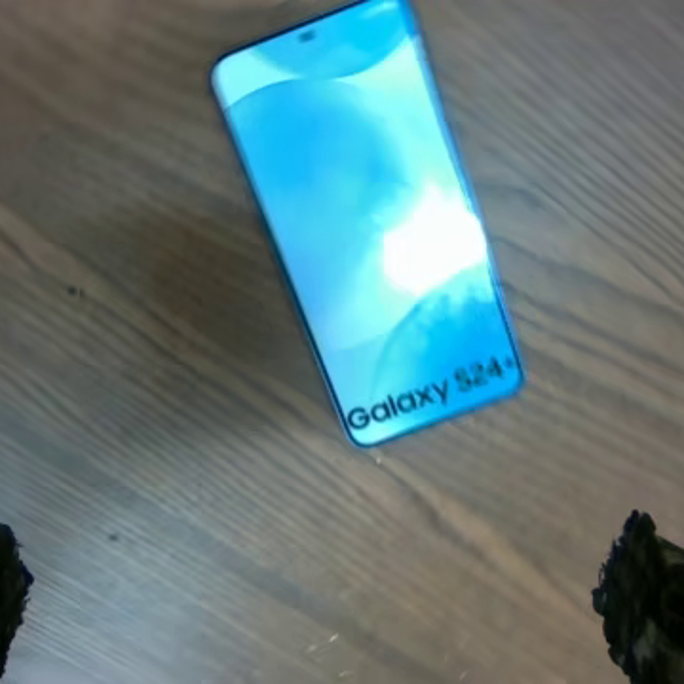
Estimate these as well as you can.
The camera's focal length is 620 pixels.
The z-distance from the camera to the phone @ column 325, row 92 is 220 millimetres.
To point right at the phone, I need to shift 1 millimetre right and 56 millimetres up.
